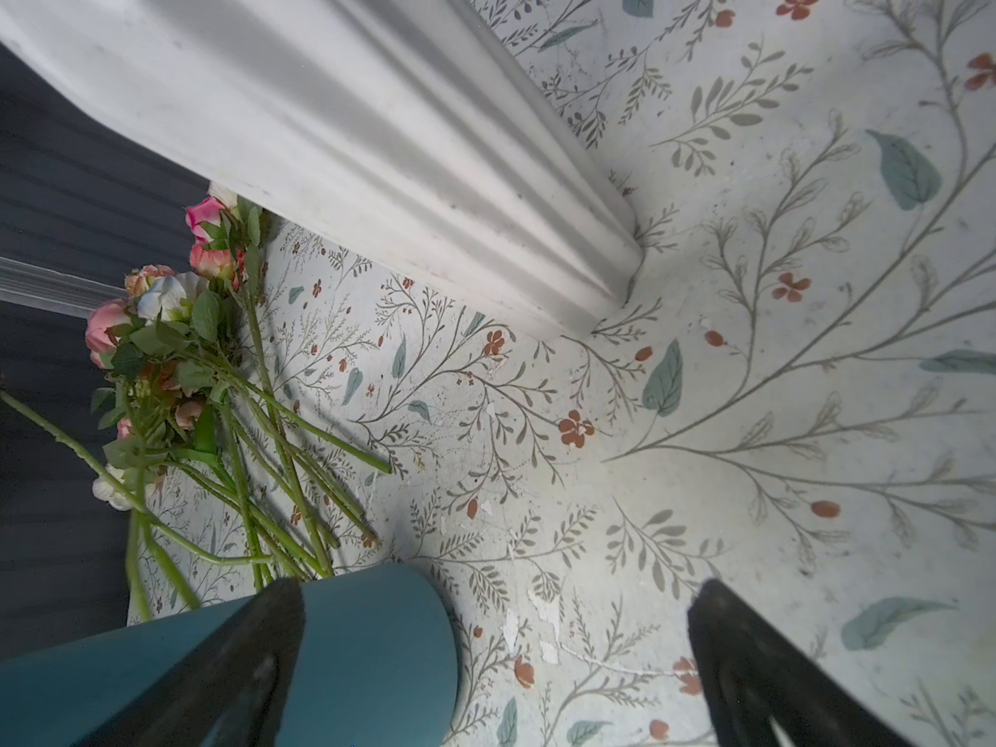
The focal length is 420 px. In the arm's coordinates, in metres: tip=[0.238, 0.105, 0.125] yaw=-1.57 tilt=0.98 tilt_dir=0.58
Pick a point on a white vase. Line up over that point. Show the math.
White vase: pixel (367, 115)
Spot straight below the gripper: (660, 553)
Gap right in the image: about -0.006 m
Gap up in the image: about 0.102 m
Image right, in the arm's axes = (cos(yaw), sin(yaw)) = (cos(-1.57), sin(-1.57)) = (0.001, -1.000)
Image up, in the arm's axes = (-sin(yaw), cos(yaw)) = (1.000, 0.001)
Move = gap right * image right + gap up * image up = -0.006 * (0.001, -1.000) + 0.102 * (1.000, 0.001) = (0.102, 0.006) m
Target = tip + move = (0.238, 0.105) + (0.102, 0.006) = (0.340, 0.111) m
Length of the move = sqrt(0.102^2 + 0.006^2) = 0.102 m
Lined up before the move (within 0.02 m)? 0.102 >= 0.02, so no
